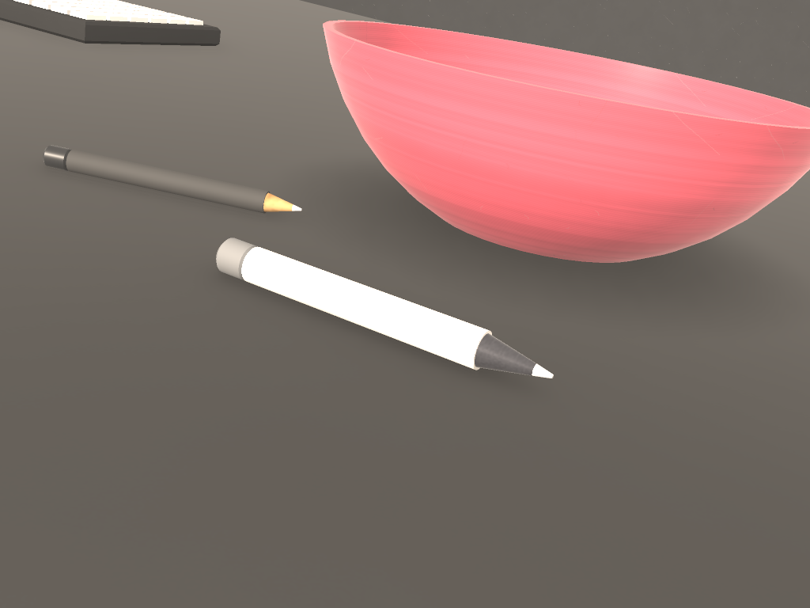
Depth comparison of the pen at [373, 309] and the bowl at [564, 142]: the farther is the bowl.
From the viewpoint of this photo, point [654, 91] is 39 cm away.
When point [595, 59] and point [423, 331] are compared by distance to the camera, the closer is point [423, 331].
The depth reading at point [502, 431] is 18 cm.
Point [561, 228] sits 27 cm from the camera.
